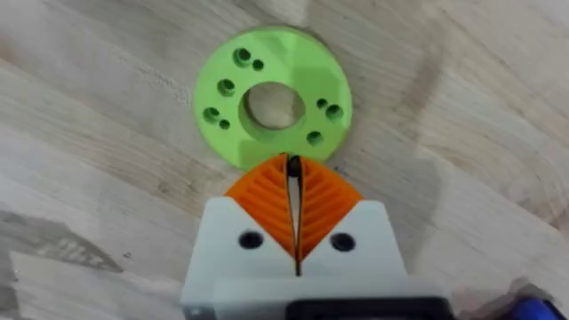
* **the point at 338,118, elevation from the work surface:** 3 cm
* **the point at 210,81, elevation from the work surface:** 3 cm
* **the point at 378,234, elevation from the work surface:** 12 cm
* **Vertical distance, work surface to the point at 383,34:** 0 cm
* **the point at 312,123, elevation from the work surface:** 3 cm
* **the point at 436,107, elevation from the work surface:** 0 cm
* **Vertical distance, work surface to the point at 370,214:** 11 cm
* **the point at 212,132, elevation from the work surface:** 3 cm
